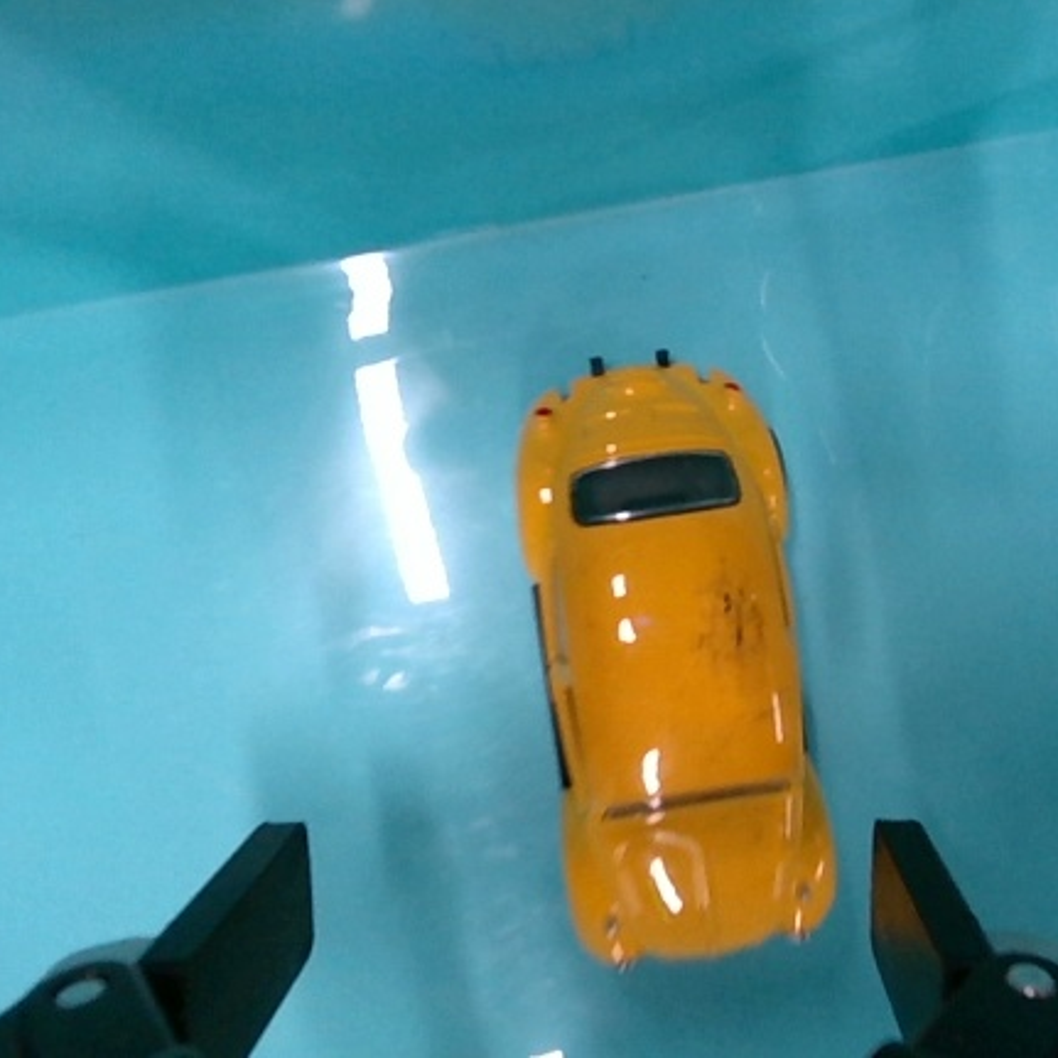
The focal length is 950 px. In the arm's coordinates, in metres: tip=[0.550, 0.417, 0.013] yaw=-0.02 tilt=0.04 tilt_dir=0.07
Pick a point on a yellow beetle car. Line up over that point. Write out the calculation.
Yellow beetle car: pixel (654, 482)
Where the gripper would land: (593, 839)
Gap right in the picture ≈ 0.012 m
Gap up in the picture ≈ 0.063 m
Picture right, in the arm's axes = (cos(yaw), sin(yaw)) = (cos(-0.02), sin(-0.02)) = (1.000, -0.020)
Picture up, in the arm's axes = (-sin(yaw), cos(yaw)) = (0.020, 1.000)
Move = gap right · picture right + gap up · picture up = 0.012 · (1.000, -0.020) + 0.063 · (0.020, 1.000) = (0.013, 0.063) m
Goal = tip + move = (0.550, 0.417) + (0.013, 0.063) = (0.563, 0.480) m
Length of the move = √(0.013² + 0.063²) = 0.064 m
Lined up to begin with (within 0.02 m)? 0.064 ≥ 0.02, so no
